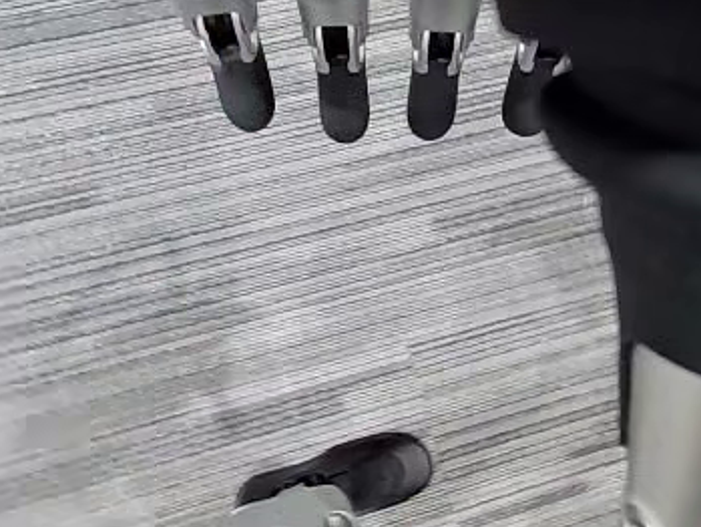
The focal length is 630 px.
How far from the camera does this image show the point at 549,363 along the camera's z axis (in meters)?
0.62

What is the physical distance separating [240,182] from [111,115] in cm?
14.0

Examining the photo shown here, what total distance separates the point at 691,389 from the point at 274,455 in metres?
0.57

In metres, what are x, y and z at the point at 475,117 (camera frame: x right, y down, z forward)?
(0.130, -0.152, 0.644)

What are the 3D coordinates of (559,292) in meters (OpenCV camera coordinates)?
(0.214, 0.030, 0.625)

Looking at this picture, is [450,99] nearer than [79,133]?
Yes

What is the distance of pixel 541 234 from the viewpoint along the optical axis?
0.63 meters

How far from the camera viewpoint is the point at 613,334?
2.037 ft

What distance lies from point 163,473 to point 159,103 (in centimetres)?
35.5

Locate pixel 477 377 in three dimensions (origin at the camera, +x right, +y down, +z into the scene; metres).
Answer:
(0.126, 0.113, 0.617)

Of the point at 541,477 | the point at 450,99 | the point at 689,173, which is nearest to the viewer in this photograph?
the point at 689,173

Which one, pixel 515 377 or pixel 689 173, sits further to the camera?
pixel 515 377

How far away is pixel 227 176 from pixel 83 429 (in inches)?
10.66

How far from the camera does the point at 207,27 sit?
0.14m

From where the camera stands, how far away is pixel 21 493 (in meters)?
0.61

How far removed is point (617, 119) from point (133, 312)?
61.6 centimetres

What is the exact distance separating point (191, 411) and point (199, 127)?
0.28 m

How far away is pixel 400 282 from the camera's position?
0.63 m

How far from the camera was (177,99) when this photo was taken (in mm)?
649

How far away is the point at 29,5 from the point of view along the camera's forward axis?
662 mm

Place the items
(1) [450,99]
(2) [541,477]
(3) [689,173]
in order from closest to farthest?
(3) [689,173], (1) [450,99], (2) [541,477]

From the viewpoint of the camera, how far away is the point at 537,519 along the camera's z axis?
59.7 centimetres

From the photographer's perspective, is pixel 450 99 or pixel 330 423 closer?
pixel 450 99
